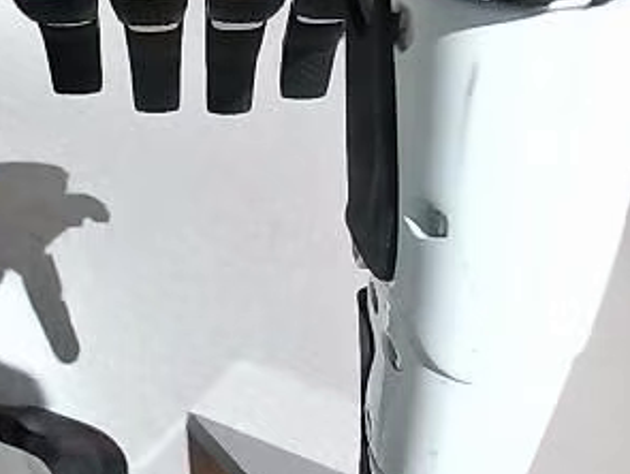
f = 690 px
Operator: Report the depth value at the surface at x=13, y=417.
Robot: 51.0 centimeters
Operator: which is nearer, the surface at x=588, y=411 or the surface at x=180, y=430
Robot: the surface at x=180, y=430
Operator: Which of these two is further from the camera: the surface at x=261, y=163, the surface at x=101, y=406?
Robot: the surface at x=261, y=163
